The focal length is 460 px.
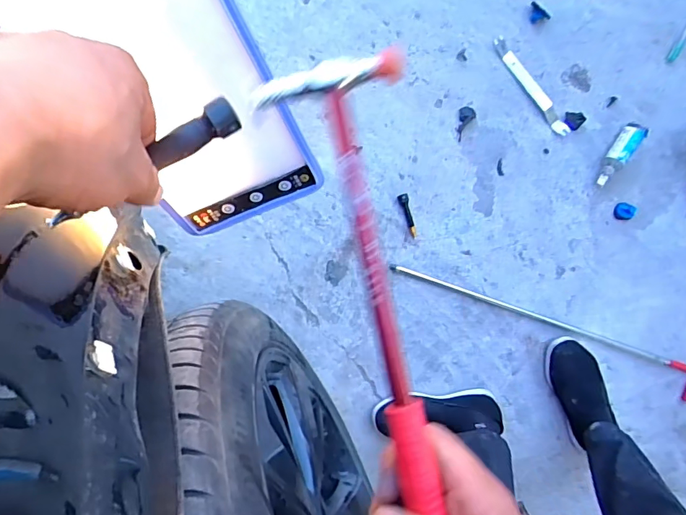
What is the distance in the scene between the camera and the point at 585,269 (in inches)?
36.82

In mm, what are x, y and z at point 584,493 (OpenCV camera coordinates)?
(538, 524, 1013)

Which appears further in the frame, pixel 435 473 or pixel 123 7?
pixel 123 7

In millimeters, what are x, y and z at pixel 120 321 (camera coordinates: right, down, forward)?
(-151, 43, 309)

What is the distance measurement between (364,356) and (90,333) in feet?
2.32

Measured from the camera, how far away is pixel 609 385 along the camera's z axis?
99.4 centimetres

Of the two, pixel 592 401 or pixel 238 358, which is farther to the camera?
pixel 592 401

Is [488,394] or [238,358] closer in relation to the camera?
[238,358]

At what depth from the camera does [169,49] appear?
359mm

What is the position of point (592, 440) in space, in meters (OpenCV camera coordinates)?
(0.490, 0.359, 0.893)

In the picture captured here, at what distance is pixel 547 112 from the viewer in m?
0.91

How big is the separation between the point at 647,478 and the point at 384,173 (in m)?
0.72

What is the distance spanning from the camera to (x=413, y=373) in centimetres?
95.2

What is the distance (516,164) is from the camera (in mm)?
907

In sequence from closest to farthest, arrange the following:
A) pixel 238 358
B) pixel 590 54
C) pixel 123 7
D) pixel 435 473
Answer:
pixel 435 473 < pixel 123 7 < pixel 238 358 < pixel 590 54

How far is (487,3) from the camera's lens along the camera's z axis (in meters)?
0.85

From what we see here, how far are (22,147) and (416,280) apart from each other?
2.724 feet

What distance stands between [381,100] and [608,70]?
1.475 feet

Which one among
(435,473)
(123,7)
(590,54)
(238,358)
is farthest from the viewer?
(590,54)

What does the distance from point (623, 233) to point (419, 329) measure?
1.574ft

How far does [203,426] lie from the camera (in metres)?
0.37

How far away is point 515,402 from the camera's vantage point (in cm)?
96.1

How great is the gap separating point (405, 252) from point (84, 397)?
0.73 meters
